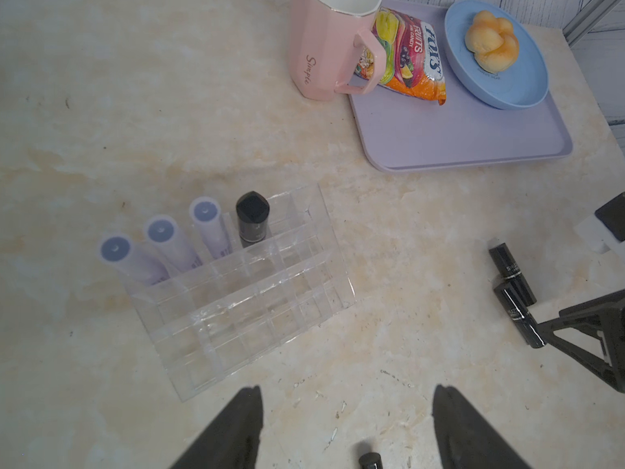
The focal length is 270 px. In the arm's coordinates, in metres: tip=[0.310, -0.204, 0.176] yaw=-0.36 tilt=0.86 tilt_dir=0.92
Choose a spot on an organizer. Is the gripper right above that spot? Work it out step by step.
Organizer: pixel (236, 318)
Going straight down, the gripper lands at: (282, 365)
Error right in the image ≈ -0.041 m
Error up in the image ≈ 0.036 m
Image right, in the arm's axes = (cos(yaw), sin(yaw)) = (cos(-0.36), sin(-0.36)) = (0.936, -0.352)
Image up, in the arm's axes = (-sin(yaw), cos(yaw)) = (0.352, 0.936)
Move = error right × image right + error up × image up = -0.041 × (0.936, -0.352) + 0.036 × (0.352, 0.936) = (-0.026, 0.048) m
Goal = tip + move = (0.310, -0.204) + (-0.026, 0.048) = (0.284, -0.156) m
Distance to move = √((-0.026)² + 0.048²) = 0.055 m
Lined up (within 0.02 m)? 0.055 ≥ 0.02, so no
